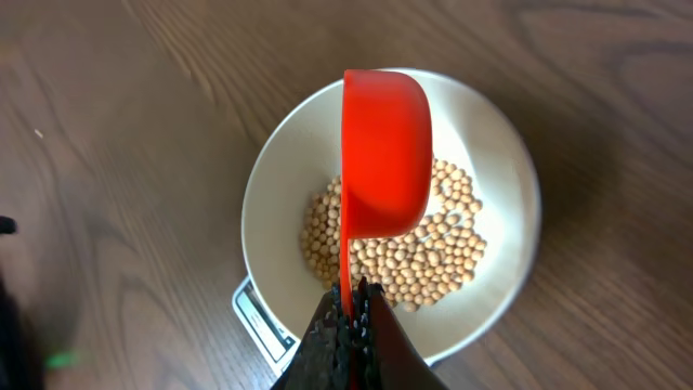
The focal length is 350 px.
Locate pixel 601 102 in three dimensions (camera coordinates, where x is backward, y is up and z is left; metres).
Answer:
(-0.256, 0.067, -0.190)

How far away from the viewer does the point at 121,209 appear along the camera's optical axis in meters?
0.419

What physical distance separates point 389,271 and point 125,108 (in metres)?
0.428

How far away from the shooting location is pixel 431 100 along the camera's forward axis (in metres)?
0.205

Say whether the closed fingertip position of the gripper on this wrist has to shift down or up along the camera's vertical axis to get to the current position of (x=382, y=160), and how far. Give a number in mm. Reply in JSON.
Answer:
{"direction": "up", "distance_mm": 44}

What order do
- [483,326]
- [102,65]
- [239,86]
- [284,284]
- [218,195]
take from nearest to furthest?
[483,326]
[284,284]
[218,195]
[239,86]
[102,65]

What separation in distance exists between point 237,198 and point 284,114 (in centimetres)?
9.8

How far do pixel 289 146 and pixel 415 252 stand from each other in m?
0.109

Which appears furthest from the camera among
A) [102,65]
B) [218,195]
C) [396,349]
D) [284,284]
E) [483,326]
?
[102,65]

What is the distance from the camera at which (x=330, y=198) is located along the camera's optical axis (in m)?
0.262

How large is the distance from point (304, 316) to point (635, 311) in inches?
8.16

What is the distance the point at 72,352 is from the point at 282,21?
1.454 ft

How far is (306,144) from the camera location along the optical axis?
9.45 inches

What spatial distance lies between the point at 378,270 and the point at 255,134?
0.208 metres

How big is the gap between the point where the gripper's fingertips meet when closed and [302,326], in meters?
0.118

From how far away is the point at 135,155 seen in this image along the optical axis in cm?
43.3

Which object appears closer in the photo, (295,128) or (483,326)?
(483,326)

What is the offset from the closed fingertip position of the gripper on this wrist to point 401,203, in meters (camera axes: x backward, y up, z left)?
(-0.003, 0.032, -0.016)

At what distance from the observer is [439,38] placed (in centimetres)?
31.8

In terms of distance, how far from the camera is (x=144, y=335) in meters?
0.359

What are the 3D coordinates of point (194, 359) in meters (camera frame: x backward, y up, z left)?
(-0.330, -0.157, 0.141)

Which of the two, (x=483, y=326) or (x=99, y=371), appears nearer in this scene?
(x=483, y=326)

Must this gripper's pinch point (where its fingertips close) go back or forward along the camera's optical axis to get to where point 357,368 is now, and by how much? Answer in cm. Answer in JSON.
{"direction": "back", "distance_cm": 3.2}

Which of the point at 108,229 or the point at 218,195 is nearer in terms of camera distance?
the point at 218,195

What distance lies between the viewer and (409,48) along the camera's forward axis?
32.7 cm

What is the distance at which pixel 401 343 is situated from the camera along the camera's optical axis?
6.4 cm

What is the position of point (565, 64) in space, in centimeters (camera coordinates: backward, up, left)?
(-27.2, 10.0, -17.4)
